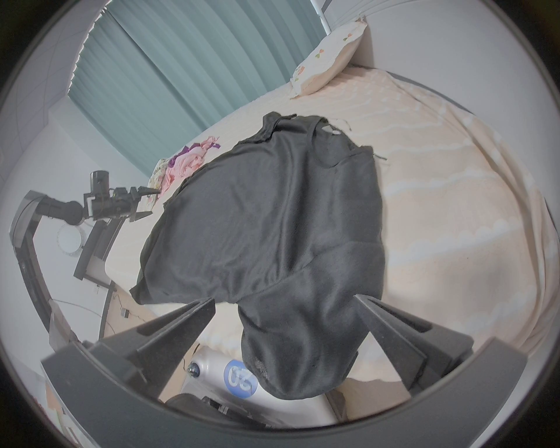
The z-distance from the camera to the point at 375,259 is 108 mm.
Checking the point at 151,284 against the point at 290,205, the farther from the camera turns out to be the point at 151,284.
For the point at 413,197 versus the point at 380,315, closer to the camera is the point at 380,315.
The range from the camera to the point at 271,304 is 132 mm.
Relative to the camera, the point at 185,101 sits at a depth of 1219 mm.
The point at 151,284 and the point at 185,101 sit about 1937 mm from each other.
